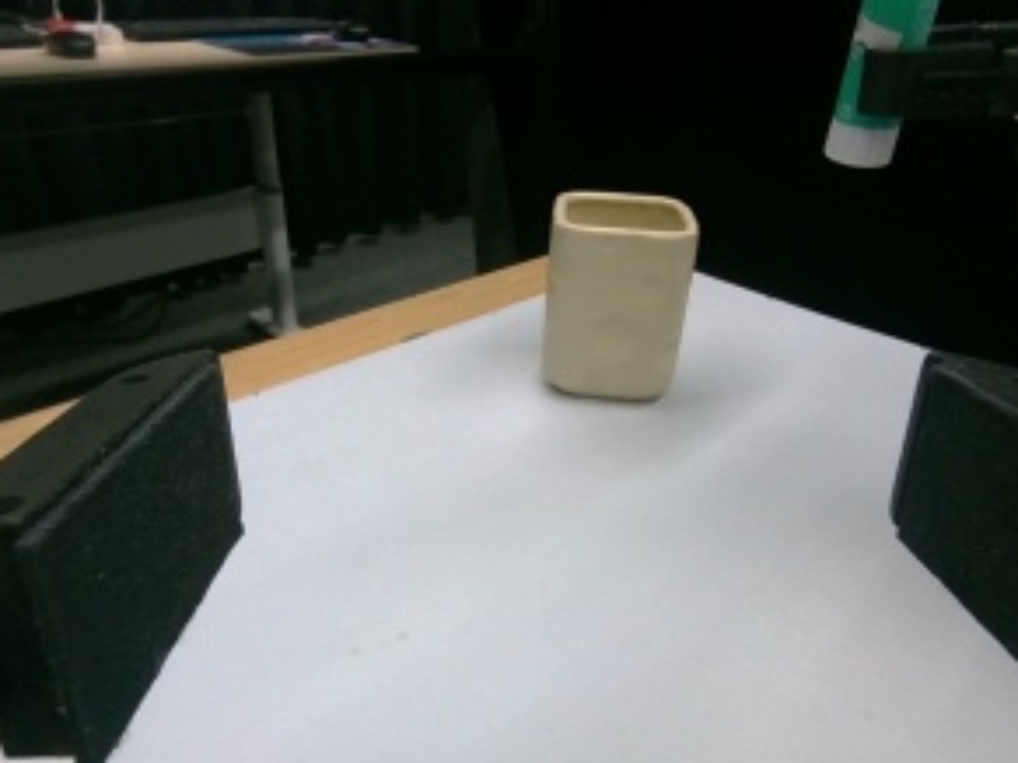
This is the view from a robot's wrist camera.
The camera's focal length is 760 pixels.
Would the cream square cup located at column 620, row 295 turn out narrow enough for fingers spreading to 18 cm? Answer yes or no. Answer: Yes
Compared with the cream square cup located at column 620, row 295, is the stick located at column 865, row 141 on the right or the left in the picture? Answer: Right
Which direction in the image, down or up, should the cream square cup located at column 620, row 295 be moved toward the stick located at column 865, row 141? Answer: Up
So to get the cream square cup located at column 620, row 295 to the stick located at column 865, row 141, are we moving it closer to the camera or farther from the camera? Answer: Closer
